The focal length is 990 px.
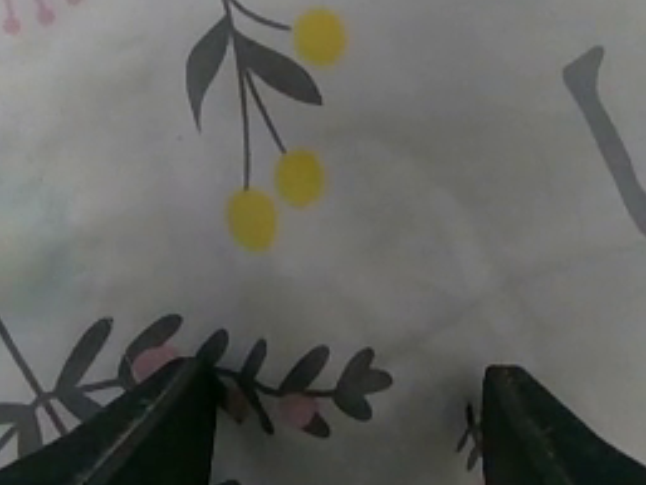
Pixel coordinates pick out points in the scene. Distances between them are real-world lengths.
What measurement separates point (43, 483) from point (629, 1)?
111 mm

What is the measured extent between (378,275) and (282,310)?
0.015 m

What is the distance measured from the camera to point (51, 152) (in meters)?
0.140

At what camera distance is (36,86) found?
13.8 centimetres

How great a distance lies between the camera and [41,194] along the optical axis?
0.140 m

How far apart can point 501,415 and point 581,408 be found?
1.62 inches

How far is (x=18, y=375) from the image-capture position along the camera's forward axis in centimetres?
14.3

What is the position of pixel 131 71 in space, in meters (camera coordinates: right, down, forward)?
(-0.026, -0.024, 0.140)

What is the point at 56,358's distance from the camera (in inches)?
5.66

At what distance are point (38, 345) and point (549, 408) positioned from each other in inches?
2.87

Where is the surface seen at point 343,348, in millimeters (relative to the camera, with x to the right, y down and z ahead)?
(3, 16, 150)

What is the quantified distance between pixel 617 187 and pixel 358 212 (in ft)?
0.139

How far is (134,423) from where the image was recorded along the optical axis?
115 millimetres

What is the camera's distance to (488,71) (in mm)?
148

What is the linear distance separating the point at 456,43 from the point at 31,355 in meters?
0.077

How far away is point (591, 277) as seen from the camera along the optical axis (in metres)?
0.156

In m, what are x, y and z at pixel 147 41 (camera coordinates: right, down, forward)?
(-0.024, -0.028, 0.140)

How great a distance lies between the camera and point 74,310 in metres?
0.143
